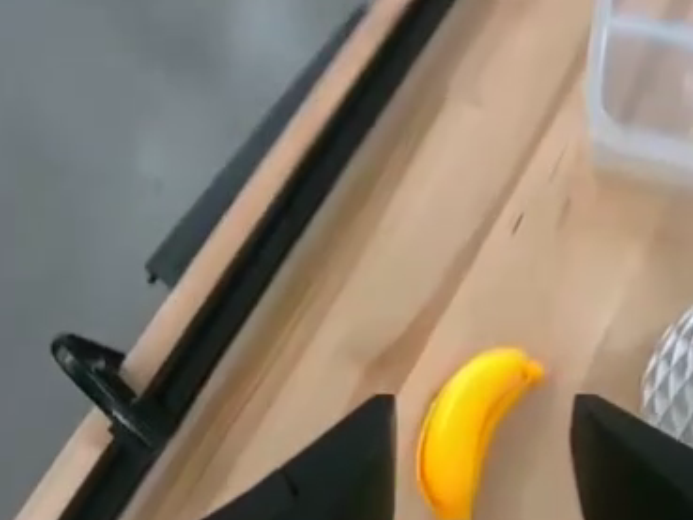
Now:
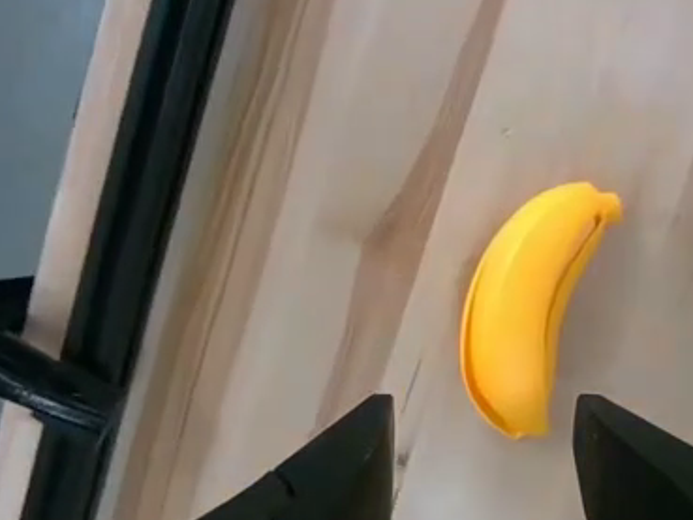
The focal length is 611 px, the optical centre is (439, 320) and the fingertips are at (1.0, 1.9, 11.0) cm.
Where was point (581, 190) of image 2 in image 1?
[515, 353]
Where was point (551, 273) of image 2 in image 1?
[486, 402]
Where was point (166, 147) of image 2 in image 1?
[255, 279]
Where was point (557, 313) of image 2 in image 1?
[487, 434]
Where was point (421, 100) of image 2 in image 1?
[423, 283]
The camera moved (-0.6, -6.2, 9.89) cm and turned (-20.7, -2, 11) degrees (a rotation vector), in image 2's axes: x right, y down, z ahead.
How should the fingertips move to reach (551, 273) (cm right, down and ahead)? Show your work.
Same point in image 1: (486, 402)
Lens distortion: small
With the camera's turn undone = (486, 402) rotated by (20.7, 2, -11) degrees = (502, 167)
Shift in y = 167 - 273 = -106 px
Pixels from centre = 167 - 320 = -153 px
Depth = (focal length × move down - pixels from centre × move ahead) / shift = (611 × (-6.2) - (-153) × 9.89) / (-106) = (-3788.2 - (-1513.17)) / (-106) = -2275.03 / (-106) = 21.5 cm
Right of the camera = (x - centre x) × depth / focal length = (551 - 439) × 21.5 / 611 = 3.9 cm
Down from the camera = (y - centre y) × depth / focal length = (273 - 320) × 21.5 / 611 = -1.7 cm
From the fingertips = (right, down, depth) - fingertips = (3.9, -1.7, 21.5) - (1.0, 1.9, 11.0) = (2.9, -3.6, 10.5) cm
Would closing now pinch that exact spot? no
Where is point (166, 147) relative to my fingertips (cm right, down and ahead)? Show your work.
Same point in image 1: (255, 279)
Lens distortion: small
With the camera's turn undone = (255, 279) rotated by (20.7, 2, -11) degrees = (237, 83)
Shift in x = 237 - 166 = 71 px
Pixels from centre = 237 - 439 = -202 px
Depth = (focal length × move right - pixels from centre × move ahead) / shift = (611 × (-0.6) - (-202) × 9.89) / 71 = (-366.6 - (-1997.78)) / 71 = 1631.18 / 71 = 23.0 cm
Right of the camera ≈ -10.4 cm
Down from the camera ≈ -6.6 cm
From the fingertips = (right, down, depth) - fingertips = (-10.4, -6.6, 23.0) - (1.0, 1.9, 11.0) = (-11.4, -8.5, 12.0) cm
Would closing now pinch that exact spot? no
